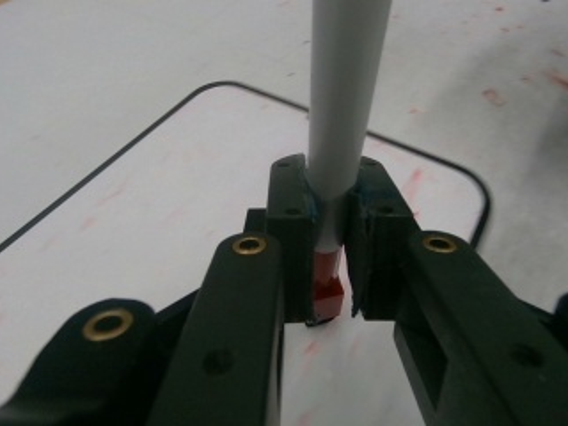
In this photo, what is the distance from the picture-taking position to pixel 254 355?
0.05 metres

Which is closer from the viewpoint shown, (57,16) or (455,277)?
(455,277)

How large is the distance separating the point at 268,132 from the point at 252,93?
0.03 m

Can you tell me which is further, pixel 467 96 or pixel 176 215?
pixel 467 96

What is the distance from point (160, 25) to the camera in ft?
0.88

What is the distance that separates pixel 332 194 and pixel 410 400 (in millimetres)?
70

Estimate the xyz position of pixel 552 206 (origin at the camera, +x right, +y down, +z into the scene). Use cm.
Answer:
(11.4, -0.3, 15.7)

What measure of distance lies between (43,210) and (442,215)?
171 millimetres

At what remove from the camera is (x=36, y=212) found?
17.3cm

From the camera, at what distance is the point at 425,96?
20.7cm

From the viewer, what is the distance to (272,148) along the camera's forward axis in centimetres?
18.4

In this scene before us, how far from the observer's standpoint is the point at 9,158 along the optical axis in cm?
19.5

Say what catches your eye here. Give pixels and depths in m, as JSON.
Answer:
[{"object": "marker", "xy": [348, 80], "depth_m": 0.070}, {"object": "small handled whiteboard", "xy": [149, 196], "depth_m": 0.170}]

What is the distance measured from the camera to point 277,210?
0.273 feet

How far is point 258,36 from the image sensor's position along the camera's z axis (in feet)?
0.83

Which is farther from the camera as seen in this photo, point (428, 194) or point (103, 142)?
point (103, 142)

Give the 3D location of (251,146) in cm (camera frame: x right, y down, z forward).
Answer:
(-1.5, -3.2, 18.6)

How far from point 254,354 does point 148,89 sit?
0.21m
